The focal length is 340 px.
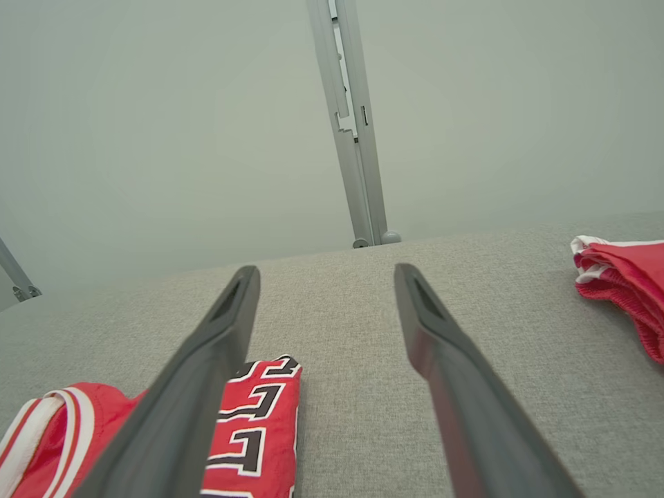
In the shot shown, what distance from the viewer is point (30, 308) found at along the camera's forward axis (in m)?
0.51

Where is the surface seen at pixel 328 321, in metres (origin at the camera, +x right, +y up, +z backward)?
(-0.003, -0.067, -0.309)

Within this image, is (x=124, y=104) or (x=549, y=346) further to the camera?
(x=124, y=104)

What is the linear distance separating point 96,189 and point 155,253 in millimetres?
198

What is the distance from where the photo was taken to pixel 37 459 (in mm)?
211

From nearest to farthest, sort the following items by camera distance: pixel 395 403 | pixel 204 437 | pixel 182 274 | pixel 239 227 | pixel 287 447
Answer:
1. pixel 204 437
2. pixel 287 447
3. pixel 395 403
4. pixel 182 274
5. pixel 239 227

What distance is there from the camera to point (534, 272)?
1.061ft

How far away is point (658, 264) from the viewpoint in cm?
23.1

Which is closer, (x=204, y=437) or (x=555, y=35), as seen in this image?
(x=204, y=437)

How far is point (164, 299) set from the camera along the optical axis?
1.378 feet

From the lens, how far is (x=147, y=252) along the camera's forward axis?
0.83 meters

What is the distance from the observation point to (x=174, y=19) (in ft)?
1.89

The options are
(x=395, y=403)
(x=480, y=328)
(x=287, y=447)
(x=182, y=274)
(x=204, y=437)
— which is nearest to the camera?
(x=204, y=437)

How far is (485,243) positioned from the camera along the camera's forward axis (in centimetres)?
39.6

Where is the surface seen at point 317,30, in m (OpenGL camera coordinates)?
(-0.025, 0.370, -0.570)

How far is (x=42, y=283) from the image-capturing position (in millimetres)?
946

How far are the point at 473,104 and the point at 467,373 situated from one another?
637 mm

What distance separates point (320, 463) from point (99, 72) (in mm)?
782

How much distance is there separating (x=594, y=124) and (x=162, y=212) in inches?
34.36

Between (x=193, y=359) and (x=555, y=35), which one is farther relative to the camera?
(x=555, y=35)

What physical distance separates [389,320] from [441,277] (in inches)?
3.20

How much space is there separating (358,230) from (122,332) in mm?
500

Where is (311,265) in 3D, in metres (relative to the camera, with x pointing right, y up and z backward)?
(-0.026, -0.021, -0.427)
